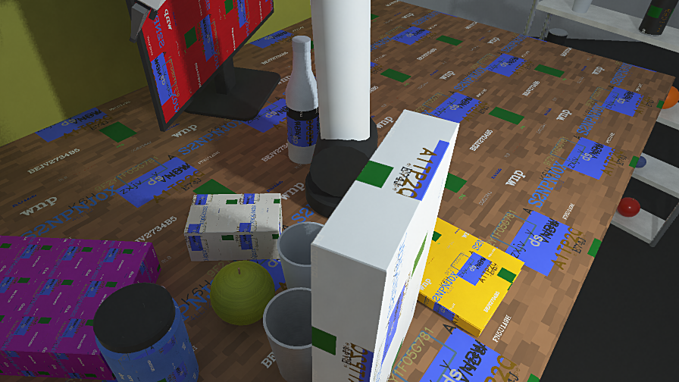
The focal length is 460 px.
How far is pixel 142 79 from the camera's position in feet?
3.459

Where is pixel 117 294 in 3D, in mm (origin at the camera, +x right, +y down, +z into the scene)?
(-226, 105, 462)

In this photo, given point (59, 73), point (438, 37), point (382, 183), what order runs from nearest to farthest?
1. point (382, 183)
2. point (59, 73)
3. point (438, 37)

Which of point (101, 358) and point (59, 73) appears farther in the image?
point (59, 73)

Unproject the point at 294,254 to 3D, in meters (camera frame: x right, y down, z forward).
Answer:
(-0.061, 0.086, 0.616)

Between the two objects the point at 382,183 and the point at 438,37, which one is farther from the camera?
the point at 438,37

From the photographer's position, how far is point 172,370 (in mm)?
473

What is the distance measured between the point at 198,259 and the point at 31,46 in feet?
1.783

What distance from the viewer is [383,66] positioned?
1.190 m

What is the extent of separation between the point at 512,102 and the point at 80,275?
0.937 meters

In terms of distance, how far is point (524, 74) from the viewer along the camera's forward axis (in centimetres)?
118.1

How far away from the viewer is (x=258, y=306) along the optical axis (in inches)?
22.10

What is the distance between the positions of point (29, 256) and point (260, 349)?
0.329 metres

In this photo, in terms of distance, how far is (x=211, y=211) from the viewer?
669 mm

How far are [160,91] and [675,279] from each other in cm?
170.9

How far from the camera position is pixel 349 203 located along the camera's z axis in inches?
12.89

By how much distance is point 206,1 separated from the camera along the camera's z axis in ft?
2.788

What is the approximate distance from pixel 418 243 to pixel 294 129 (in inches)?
18.46

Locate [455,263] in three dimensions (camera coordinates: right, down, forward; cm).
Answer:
(17.0, 10.6, 66.7)

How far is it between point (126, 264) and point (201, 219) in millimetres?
115

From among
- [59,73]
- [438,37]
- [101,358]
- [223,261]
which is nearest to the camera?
[101,358]

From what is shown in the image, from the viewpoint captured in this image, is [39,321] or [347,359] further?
[39,321]

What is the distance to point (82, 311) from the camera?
538 millimetres
